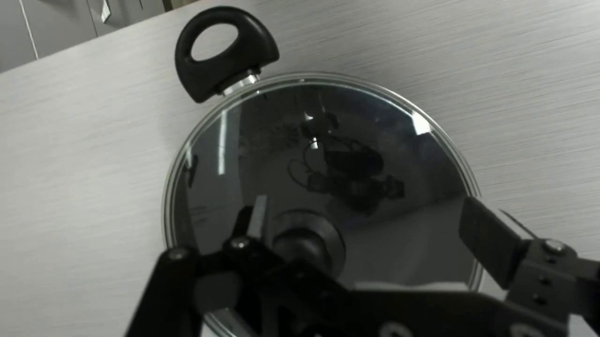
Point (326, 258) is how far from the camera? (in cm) Around 21.8 centimetres.
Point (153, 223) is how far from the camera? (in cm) Around 42.4 centimetres.
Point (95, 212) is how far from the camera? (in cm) Around 44.0 centimetres.
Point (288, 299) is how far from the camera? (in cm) Around 8.8 centimetres.
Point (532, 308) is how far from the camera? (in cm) Around 8.2 centimetres.
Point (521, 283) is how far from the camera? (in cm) Around 9.1 centimetres.
